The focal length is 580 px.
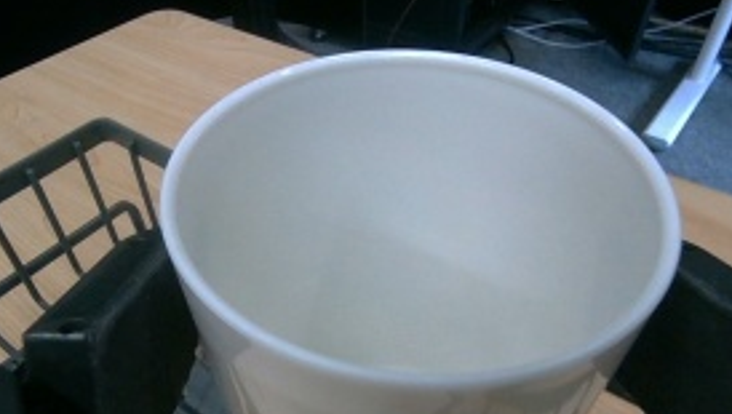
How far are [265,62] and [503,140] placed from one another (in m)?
0.400

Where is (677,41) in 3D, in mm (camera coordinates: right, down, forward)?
(920, -489, 1780)

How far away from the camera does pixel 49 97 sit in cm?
43.1

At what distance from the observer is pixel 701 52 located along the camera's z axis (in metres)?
1.588

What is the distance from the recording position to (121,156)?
1.231 ft

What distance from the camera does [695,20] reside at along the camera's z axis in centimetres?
176.7

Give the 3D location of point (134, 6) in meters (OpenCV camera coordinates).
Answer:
(-0.508, -0.440, 1.270)

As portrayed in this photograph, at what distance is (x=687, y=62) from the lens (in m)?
1.751

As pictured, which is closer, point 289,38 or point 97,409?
point 97,409

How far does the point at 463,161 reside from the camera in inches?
4.42

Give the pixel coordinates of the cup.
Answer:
(418, 303)

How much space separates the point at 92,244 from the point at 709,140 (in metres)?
1.508

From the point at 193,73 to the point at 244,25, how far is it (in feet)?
3.627

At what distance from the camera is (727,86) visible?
5.365 feet

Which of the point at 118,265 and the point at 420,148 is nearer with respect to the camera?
the point at 118,265

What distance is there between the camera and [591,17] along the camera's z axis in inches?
66.69

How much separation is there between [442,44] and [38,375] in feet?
5.144

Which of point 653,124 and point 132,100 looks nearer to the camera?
point 132,100
